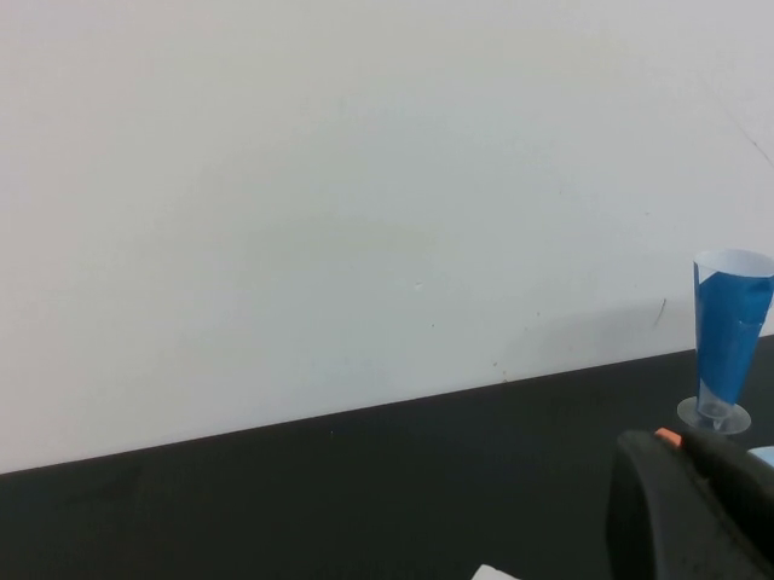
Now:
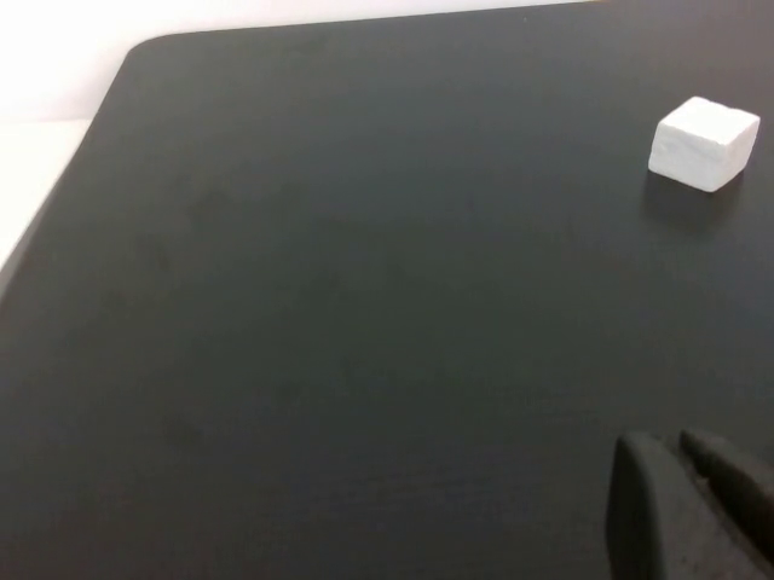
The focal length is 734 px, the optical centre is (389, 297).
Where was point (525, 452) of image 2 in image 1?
out of view
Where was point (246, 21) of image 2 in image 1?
[46, 461]
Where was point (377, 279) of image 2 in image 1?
out of view
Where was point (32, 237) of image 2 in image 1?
out of view
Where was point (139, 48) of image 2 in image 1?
out of view
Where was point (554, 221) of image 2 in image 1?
out of view
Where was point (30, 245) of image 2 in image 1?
out of view
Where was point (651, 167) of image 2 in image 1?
out of view
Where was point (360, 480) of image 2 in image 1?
out of view
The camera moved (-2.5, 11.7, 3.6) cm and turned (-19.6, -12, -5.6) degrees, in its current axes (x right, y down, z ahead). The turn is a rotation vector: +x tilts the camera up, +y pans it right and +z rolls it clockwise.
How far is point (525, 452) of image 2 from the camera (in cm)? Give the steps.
Same point in image 1: out of view, so can't triangulate
Depth by eye ≈ 24.1 cm
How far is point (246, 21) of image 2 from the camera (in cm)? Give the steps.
Same point in image 1: (46, 461)
Lens distortion: small
With the camera's turn undone = (46, 461) rotated by (19.6, 12, 5.6) degrees = (221, 179)
Parallax in y = 179 − 21 = 158 px
Pixels from centre = 179 − 297 = -118 px
Depth = (focal length × move down − pixels from centre × move ahead) ÷ parallax = (734 × 11.7 − (-118) × 3.6) ÷ 158 = (8587.8 − (-424.8)) ÷ 158 = 9012.6 ÷ 158 = 57.0 cm
